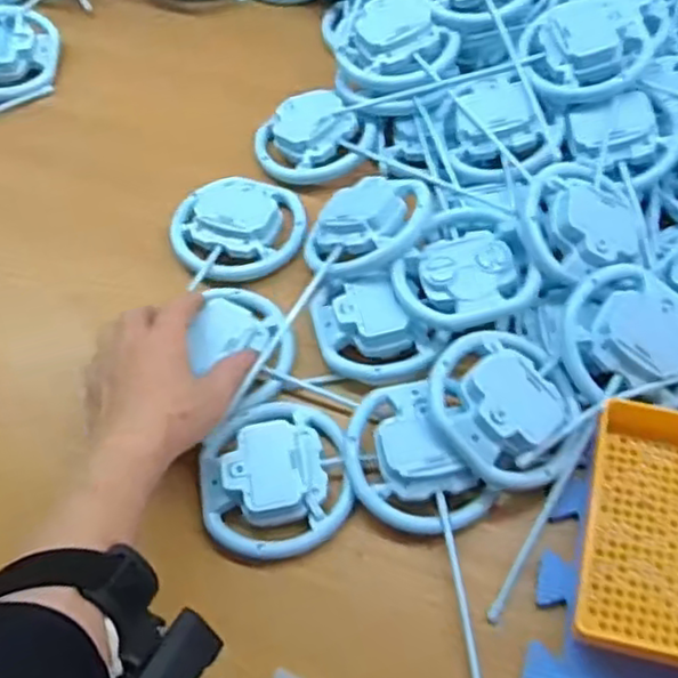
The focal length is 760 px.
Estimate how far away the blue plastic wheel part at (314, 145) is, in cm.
64.2
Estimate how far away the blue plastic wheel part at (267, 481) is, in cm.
48.6
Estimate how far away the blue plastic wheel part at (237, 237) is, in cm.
59.3
